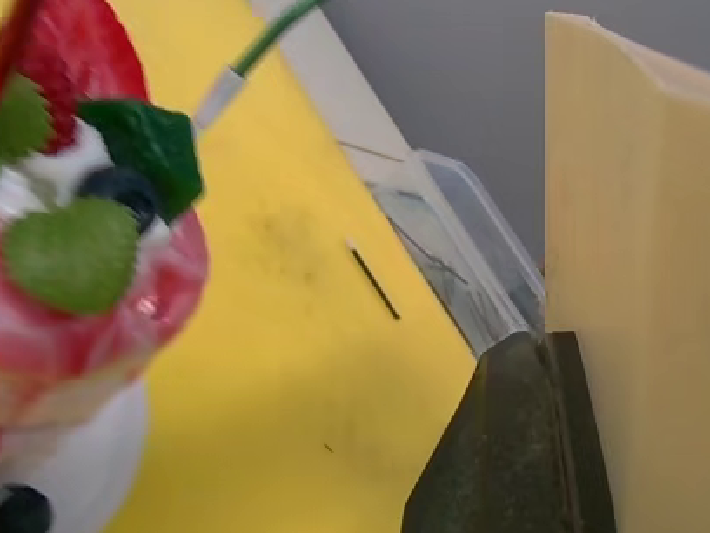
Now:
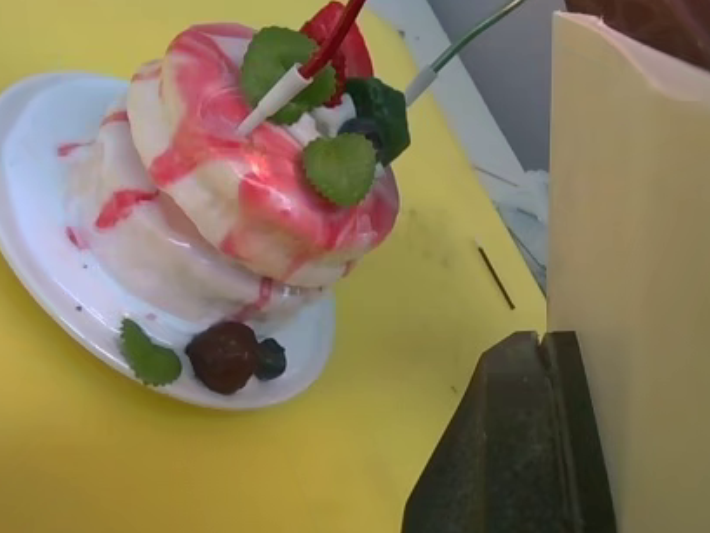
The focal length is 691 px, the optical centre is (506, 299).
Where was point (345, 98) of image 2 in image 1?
[84, 134]
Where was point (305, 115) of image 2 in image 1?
[4, 172]
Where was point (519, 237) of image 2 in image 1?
[402, 226]
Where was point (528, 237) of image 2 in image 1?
[412, 225]
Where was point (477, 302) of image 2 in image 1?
[354, 321]
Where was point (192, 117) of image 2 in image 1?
out of view
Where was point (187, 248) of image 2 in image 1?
out of view
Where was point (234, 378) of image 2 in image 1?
out of view
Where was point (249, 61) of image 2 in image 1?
out of view
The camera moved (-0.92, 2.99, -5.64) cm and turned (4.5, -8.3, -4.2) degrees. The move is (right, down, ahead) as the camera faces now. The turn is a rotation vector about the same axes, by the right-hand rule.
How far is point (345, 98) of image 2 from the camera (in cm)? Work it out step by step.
In image 1: (84, 134)
Lens distortion: small
With the camera's turn undone = (84, 134) rotated by (-4.5, 8.3, 4.2) degrees = (226, 176)
Shift in x = 226 - 345 = -119 px
Pixels from centre = 226 - 506 = -280 px
Depth = (focal length · move right - pixels from centre · move ahead) / shift = (691 · (-0.92) - (-280) · (-5.64)) / (-119) = (-635.72 - 1579.2) / (-119) = -2214.92 / (-119) = 18.6 cm
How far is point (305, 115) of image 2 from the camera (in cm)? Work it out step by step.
In image 1: (4, 172)
Lens distortion: too large to triangulate
Depth by eye ≈ 17.2 cm
